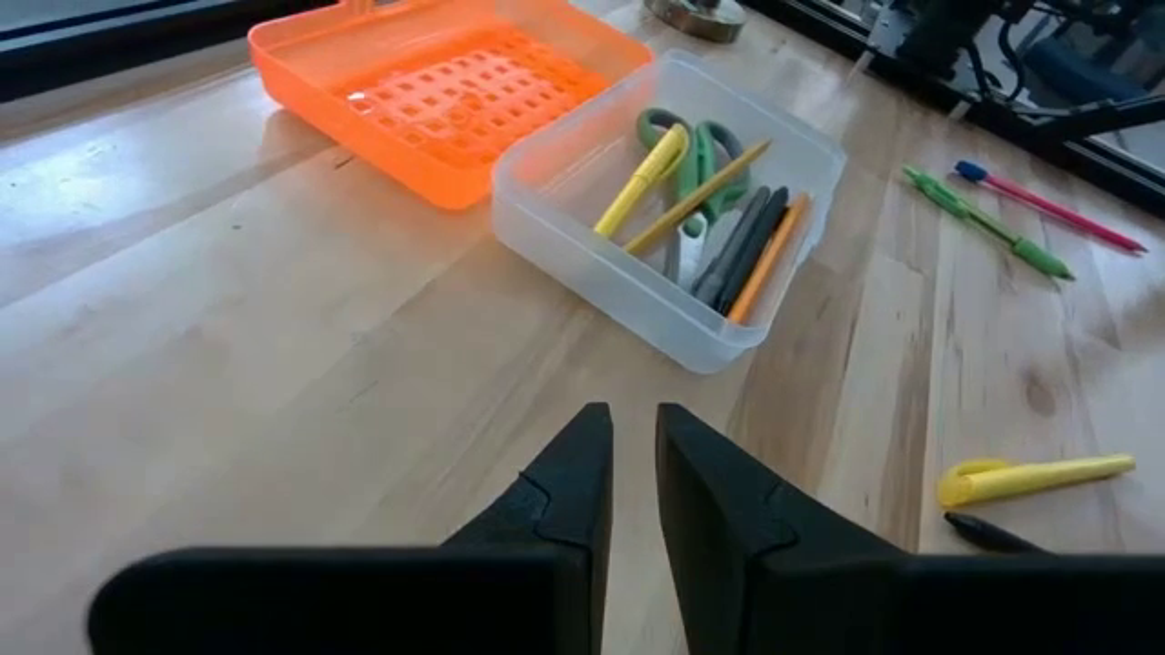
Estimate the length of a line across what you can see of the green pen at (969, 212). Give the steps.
Real span ≈ 14.1 cm
Edges: (904, 170), (1070, 279)
Span in the image = √((1070 − 904)² + (279 − 170)²) = 199 px
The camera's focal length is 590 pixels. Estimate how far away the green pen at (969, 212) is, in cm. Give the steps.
Distance = focal length × real span ÷ span in the image = 590 × 14.1 ÷ 199 = 41.8 cm
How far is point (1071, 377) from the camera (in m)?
0.344
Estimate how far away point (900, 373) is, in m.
0.298
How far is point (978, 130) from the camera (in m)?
0.600
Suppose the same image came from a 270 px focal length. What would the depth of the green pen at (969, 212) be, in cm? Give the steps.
Distance = focal length × real span ÷ span in the image = 270 × 14.1 ÷ 199 = 19.1 cm
